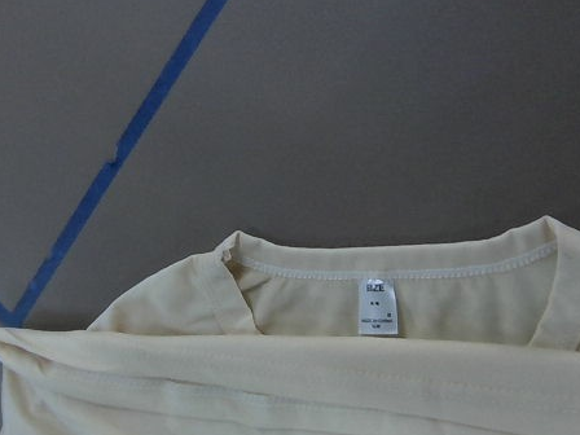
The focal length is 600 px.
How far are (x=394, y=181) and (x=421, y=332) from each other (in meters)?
0.072

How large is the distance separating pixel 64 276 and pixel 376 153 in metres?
0.199

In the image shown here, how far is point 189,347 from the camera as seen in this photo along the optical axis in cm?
30.9

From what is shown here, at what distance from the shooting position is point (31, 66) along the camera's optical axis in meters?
0.355

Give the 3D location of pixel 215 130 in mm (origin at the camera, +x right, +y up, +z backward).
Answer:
(-38, 45, -311)

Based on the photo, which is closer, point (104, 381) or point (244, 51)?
point (244, 51)

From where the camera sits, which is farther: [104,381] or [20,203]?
[20,203]

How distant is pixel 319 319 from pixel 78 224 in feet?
0.501

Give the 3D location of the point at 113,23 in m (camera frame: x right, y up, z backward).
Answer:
(-0.096, 0.105, -0.331)

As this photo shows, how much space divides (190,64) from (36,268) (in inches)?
6.15

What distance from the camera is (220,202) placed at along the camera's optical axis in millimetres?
312

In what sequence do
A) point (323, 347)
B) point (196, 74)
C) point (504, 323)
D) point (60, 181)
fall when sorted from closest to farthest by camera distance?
point (504, 323) → point (323, 347) → point (196, 74) → point (60, 181)

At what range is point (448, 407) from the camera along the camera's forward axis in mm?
270

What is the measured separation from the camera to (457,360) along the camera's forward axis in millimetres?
267

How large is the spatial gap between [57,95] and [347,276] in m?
0.198

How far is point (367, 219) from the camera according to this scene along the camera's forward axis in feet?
0.931

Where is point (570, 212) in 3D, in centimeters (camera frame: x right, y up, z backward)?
(12.0, 0.2, -25.2)

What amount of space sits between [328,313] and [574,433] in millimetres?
121

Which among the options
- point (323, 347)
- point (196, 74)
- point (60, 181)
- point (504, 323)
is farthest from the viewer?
point (60, 181)

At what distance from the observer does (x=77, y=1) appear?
33.9 centimetres

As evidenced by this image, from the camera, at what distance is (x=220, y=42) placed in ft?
1.012

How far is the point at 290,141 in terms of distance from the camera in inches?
11.68

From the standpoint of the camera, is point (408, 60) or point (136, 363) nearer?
point (408, 60)
